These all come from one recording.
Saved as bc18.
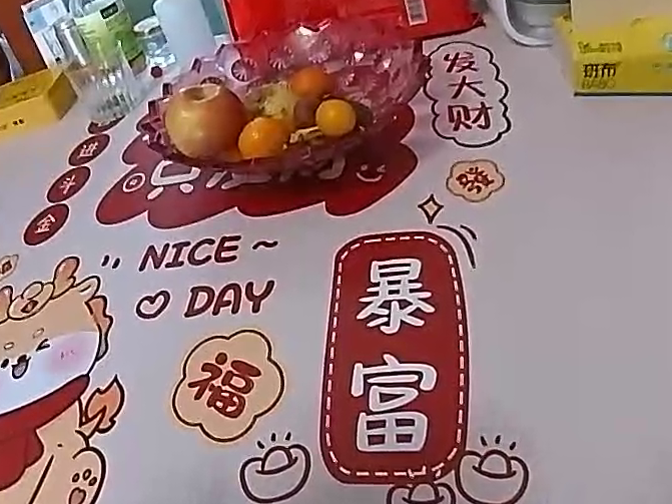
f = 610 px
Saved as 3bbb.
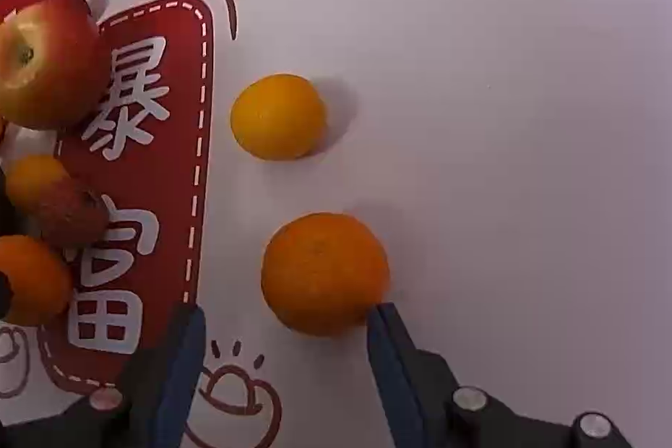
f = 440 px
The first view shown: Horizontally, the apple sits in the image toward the left.
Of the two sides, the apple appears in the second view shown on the left.
